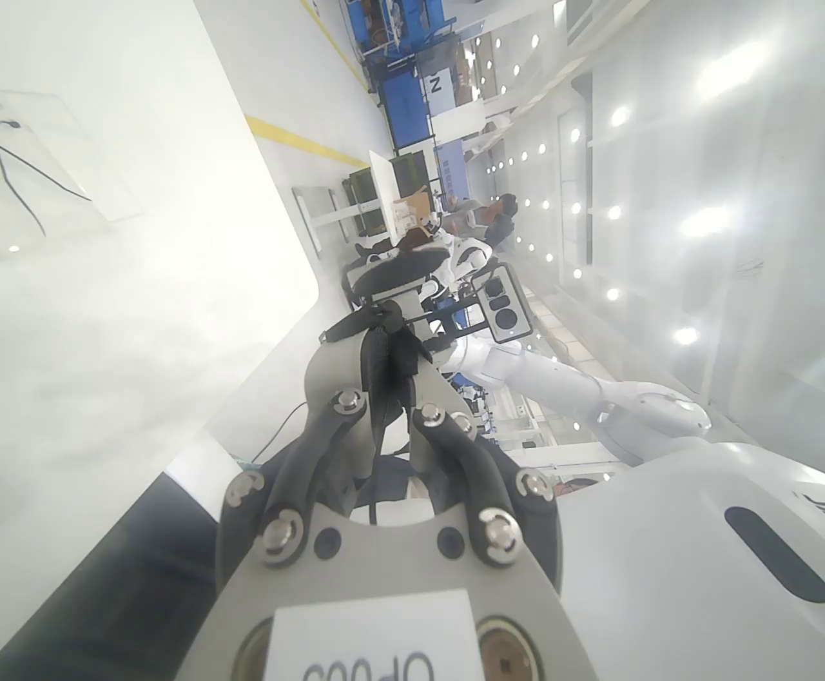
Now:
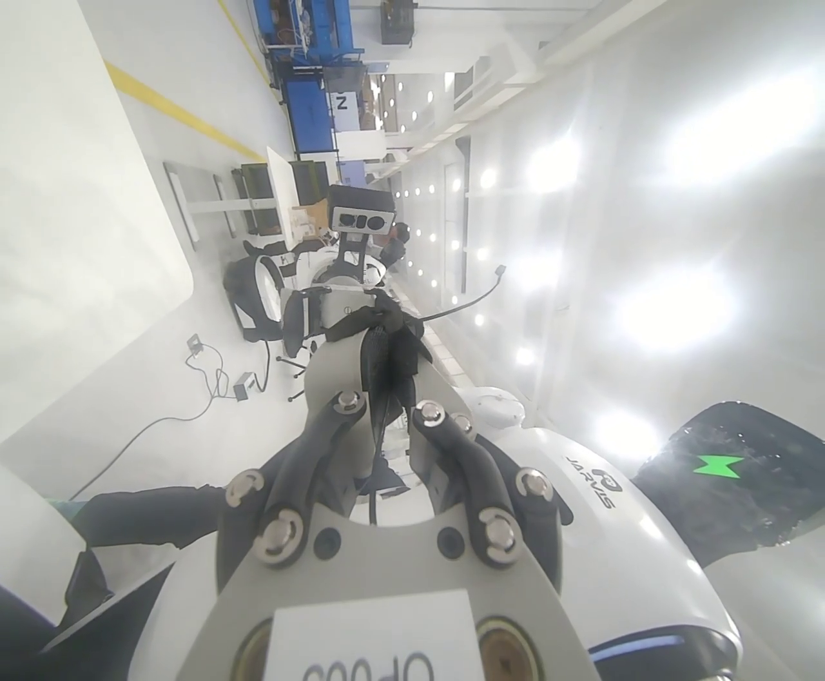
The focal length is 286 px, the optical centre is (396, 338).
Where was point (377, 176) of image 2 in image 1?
[476, 151]
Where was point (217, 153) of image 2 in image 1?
[330, 169]
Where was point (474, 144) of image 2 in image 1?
[598, 78]
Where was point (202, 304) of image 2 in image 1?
[326, 305]
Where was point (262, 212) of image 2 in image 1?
[369, 214]
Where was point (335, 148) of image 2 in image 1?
[431, 134]
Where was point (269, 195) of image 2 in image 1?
[374, 196]
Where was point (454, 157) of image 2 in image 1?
[571, 102]
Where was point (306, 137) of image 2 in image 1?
[403, 131]
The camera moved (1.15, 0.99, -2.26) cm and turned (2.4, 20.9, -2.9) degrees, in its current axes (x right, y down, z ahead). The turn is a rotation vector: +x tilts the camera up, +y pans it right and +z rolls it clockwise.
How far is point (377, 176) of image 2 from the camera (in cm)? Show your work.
In image 1: (476, 151)
Lens distortion: small
Without the rotation = (476, 151) rotated by (-2.4, -20.9, 2.9) degrees = (377, 176)
Shift in x = 377 - 377 = 0 px, too small to triangulate
Depth by eye ≈ 667.5 cm
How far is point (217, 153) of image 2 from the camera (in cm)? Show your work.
In image 1: (330, 169)
Lens distortion: small
Without the rotation = (330, 169) rotated by (-2.4, -20.9, 2.9) degrees = (218, 153)
Shift in x = 218 - 217 = 1 px, too small to triangulate
Depth by eye ≈ 232.7 cm
